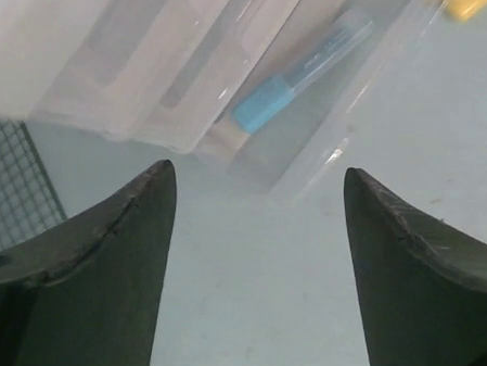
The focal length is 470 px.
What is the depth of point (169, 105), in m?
0.277
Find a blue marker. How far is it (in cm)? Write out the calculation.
Pixel: (283, 87)
Opposite edges: (239, 124), (367, 15)
Apparent span = √((367 - 239)² + (124 - 15)²) = 168 px
Physical span ≈ 12.4 cm
Distance from the camera = focal length × physical span / apparent span = 470 × 12.4 / 168 = 34.7 cm
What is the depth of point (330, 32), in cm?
34.5
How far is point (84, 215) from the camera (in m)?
0.103
